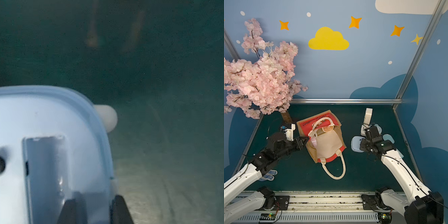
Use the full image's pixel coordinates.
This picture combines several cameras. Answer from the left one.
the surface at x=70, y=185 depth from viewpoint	95 millimetres
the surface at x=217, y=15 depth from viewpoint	232 millimetres
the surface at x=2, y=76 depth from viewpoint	246 millimetres
